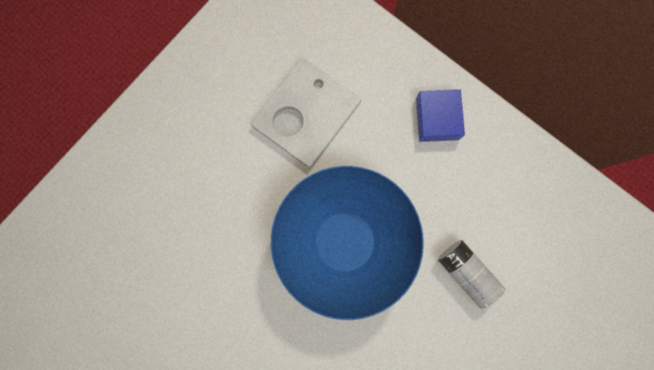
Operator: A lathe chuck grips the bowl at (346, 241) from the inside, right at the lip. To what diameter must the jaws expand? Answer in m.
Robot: 0.108
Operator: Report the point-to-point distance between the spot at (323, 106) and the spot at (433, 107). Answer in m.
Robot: 0.094
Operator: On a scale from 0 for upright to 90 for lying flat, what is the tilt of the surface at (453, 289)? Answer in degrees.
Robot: 90
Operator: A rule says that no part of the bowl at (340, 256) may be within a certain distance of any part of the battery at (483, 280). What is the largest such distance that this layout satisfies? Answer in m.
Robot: 0.034
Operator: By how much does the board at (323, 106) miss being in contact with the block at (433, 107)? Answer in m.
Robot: 0.049
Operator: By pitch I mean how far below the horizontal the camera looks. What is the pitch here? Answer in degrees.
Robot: 82
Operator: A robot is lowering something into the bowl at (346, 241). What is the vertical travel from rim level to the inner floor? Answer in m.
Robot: 0.052
